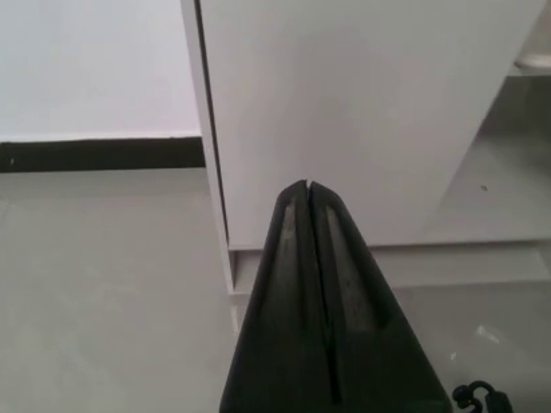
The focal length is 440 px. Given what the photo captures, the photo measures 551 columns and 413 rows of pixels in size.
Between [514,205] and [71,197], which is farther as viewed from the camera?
[71,197]

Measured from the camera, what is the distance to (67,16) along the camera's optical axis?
59.6 cm

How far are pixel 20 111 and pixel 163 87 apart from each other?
24.6 cm

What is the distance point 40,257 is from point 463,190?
0.67m

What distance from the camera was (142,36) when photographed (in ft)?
2.05

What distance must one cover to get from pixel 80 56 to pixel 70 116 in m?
0.12

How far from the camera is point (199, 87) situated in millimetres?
351

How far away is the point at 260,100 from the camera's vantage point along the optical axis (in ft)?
1.22

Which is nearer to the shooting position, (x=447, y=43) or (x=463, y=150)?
(x=447, y=43)

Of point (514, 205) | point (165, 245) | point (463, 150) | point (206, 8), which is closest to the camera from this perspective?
point (206, 8)

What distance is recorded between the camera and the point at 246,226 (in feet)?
1.70

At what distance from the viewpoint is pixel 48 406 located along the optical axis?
577mm

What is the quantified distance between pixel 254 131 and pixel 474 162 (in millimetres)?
394

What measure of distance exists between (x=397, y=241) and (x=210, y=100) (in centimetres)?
32.6

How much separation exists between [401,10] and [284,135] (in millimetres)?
144

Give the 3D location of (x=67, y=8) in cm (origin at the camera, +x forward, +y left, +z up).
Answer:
(58.8, 28.3, 26.9)

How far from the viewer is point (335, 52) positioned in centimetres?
34.2

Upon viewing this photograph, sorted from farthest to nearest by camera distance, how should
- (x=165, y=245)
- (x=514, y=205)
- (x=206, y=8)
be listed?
(x=165, y=245)
(x=514, y=205)
(x=206, y=8)

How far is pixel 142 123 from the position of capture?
29.26 inches

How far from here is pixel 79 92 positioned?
0.69m

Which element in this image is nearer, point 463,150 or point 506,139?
point 463,150

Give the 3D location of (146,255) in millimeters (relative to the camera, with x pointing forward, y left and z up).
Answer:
(712, 214, -82)

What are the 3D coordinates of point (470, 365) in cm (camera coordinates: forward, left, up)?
(62.8, -28.5, -23.4)
